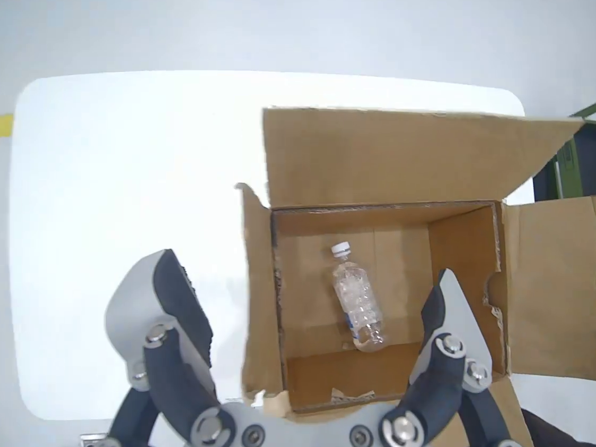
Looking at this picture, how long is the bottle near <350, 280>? About 184 millimetres
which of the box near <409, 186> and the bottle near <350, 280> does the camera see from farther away The bottle
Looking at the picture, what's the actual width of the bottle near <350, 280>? About 57 millimetres
